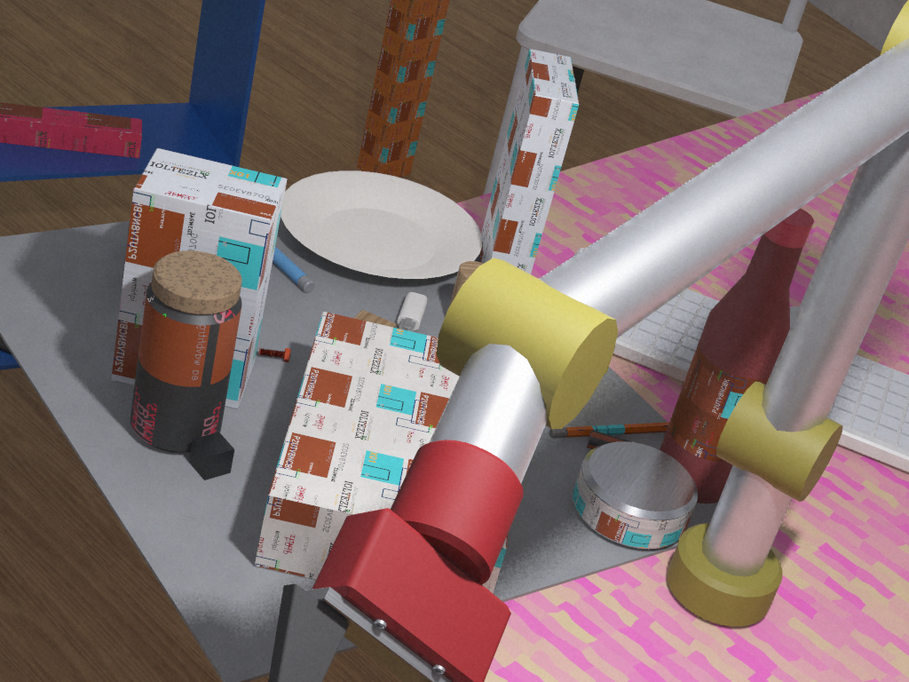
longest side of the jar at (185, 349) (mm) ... 138
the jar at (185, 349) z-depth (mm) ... 1035
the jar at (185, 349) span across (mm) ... 62
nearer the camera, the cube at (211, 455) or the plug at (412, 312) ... cube
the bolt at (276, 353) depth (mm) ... 1202
